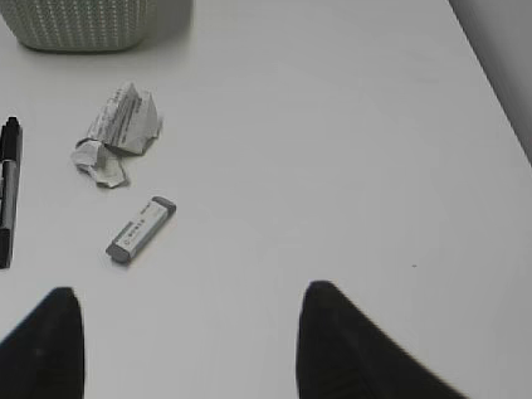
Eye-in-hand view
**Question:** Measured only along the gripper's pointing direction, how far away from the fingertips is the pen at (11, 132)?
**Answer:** 36.0 centimeters.

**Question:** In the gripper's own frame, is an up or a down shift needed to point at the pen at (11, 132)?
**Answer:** Down.

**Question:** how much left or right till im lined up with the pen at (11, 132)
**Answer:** 13.4 centimeters left.

